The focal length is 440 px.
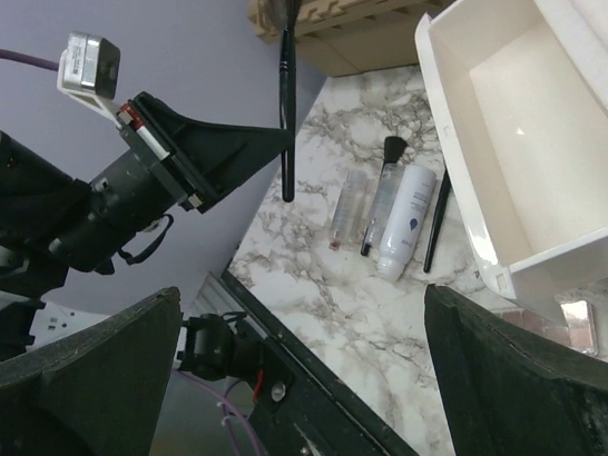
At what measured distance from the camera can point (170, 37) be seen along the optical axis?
31.02 inches

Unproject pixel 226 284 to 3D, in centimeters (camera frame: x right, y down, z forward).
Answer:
(-15.9, 11.7, 90.9)

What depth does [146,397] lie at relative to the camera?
0.12 metres

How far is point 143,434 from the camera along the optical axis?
0.375ft

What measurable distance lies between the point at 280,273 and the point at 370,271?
0.699ft

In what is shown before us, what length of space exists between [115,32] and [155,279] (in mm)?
466

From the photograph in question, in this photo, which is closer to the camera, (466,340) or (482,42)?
(466,340)

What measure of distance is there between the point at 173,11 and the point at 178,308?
77.5 centimetres

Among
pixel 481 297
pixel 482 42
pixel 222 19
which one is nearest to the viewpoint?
pixel 482 42

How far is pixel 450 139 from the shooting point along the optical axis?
30.6 centimetres

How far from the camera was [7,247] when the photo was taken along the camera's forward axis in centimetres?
35.5

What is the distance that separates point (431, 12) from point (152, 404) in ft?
1.88

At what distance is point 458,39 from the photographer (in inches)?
14.82

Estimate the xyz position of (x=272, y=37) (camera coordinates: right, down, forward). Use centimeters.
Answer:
(-5.4, -33.0, 75.9)

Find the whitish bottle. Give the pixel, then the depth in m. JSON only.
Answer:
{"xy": [407, 221], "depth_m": 0.560}

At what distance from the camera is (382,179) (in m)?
0.62

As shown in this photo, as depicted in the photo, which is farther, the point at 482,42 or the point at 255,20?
the point at 255,20

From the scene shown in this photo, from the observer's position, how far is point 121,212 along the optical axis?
1.132ft
